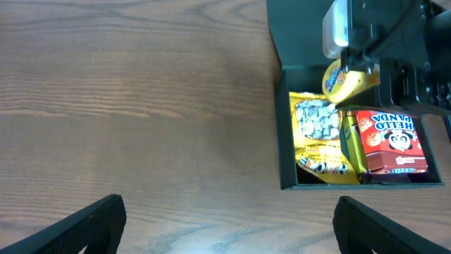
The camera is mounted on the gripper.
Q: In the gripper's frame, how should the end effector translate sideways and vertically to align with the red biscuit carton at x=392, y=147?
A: 22.7 cm right and 9.0 cm down.
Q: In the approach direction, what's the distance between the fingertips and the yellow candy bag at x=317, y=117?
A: 27.5 cm.
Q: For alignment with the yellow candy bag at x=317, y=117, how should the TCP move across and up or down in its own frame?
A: 14.8 cm right and 7.9 cm down.
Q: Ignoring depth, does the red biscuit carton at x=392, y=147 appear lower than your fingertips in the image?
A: No.
